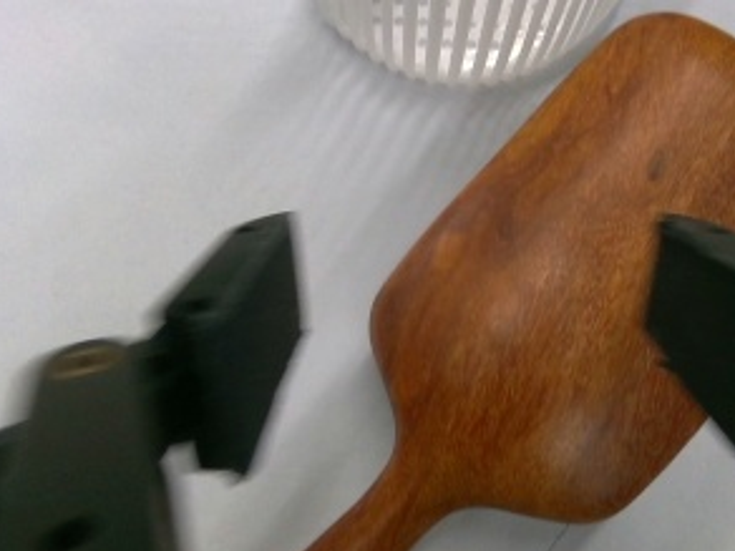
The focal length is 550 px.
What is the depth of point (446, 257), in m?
0.133
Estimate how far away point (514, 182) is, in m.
0.134
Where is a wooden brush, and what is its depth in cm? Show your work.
Position in the image: (612, 290)
Edges: (410, 249), (668, 462)
Span in pixels = √((668 − 410)² + (462 − 249)²) = 335 px
Real span ≈ 8.1 cm
Depth = focal length × real span ÷ span in pixels = 550 × 8.1 ÷ 335 = 13.3 cm
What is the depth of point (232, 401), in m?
0.077
